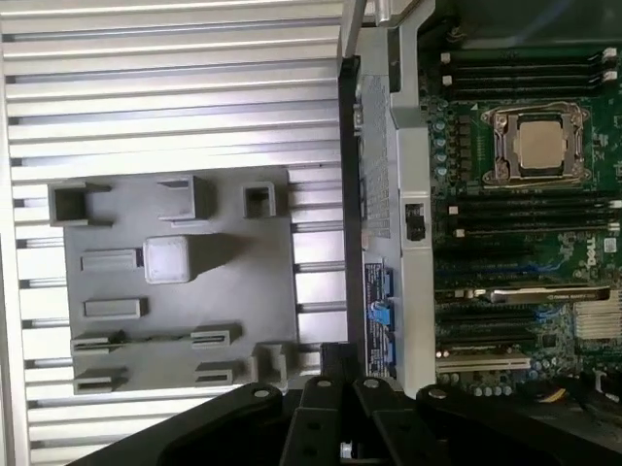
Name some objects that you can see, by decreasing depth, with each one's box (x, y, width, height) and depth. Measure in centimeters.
1. green computer motherboard: [420, 45, 202, 351], 34.4 cm
2. white square block: [143, 235, 48, 49], 22.9 cm

